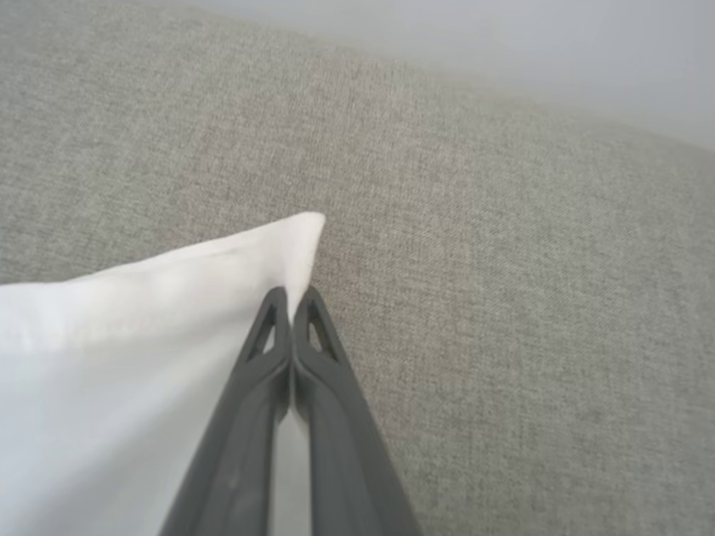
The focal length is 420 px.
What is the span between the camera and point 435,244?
0.133 m

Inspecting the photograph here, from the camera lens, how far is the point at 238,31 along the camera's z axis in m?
0.159

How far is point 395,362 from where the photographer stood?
0.371 feet

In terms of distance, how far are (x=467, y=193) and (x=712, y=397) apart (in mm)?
100

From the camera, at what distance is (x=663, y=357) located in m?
0.139

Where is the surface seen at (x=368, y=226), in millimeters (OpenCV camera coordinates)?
(3, -13, 130)

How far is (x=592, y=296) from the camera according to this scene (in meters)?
0.141

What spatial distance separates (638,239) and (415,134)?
87mm

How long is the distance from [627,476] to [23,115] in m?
0.205

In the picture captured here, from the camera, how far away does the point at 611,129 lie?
0.608 ft

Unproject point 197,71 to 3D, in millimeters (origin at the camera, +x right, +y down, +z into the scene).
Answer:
(-56, -69, 143)

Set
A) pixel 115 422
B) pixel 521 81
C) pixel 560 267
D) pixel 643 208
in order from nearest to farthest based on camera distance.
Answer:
pixel 115 422
pixel 560 267
pixel 643 208
pixel 521 81

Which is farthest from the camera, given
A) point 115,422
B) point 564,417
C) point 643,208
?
point 643,208

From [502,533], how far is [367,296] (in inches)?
2.67

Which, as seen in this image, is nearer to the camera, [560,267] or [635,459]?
[635,459]

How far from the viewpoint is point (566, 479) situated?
113 mm

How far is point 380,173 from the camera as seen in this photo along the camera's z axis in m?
0.141

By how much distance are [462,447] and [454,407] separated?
0.010m

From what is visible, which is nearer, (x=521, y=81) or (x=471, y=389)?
(x=471, y=389)

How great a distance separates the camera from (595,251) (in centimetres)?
15.0

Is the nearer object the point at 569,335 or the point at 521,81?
the point at 569,335

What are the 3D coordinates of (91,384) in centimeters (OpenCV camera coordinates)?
(-6.6, 2.9, 9.6)

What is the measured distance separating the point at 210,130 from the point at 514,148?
10.9 centimetres
